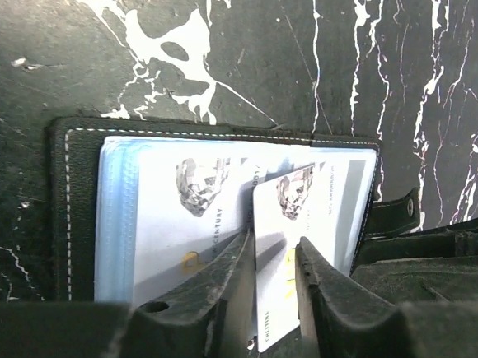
Within 3.3cm, is the end effector aimed at the card holder at <79, 133>? Yes or no?
No.

